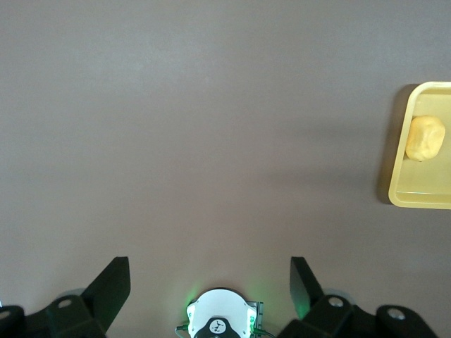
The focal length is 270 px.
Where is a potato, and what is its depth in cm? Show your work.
Pixel: (425, 137)
Edges: (420, 161), (430, 116)
Span in pixels = √((430 - 420)² + (161 - 116)²) = 46 px
True span ≈ 8.9 cm
Depth = focal length × true span / span in pixels = 270 × 8.9 / 46 = 52.2 cm
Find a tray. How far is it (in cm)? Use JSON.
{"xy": [400, 198], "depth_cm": 59.8}
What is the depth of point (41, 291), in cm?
76.8
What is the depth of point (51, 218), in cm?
69.7
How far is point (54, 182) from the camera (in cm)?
66.7
